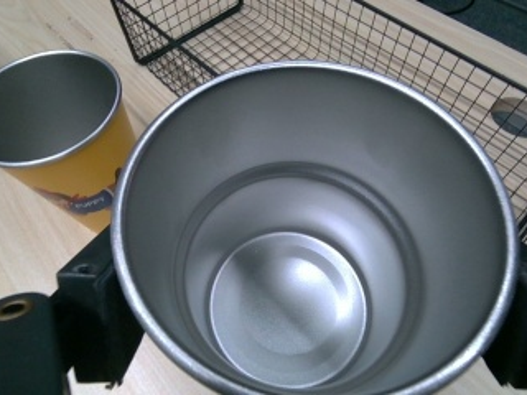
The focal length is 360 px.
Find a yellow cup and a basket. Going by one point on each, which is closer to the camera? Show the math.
Yellow cup: pixel (45, 127), depth ≈ 23.7 cm
Basket: pixel (195, 40), depth ≈ 38.9 cm
Depths: 23.7 < 38.9
Closer: yellow cup
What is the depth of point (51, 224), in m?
0.282
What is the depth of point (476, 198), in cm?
6.4
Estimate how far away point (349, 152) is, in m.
0.088
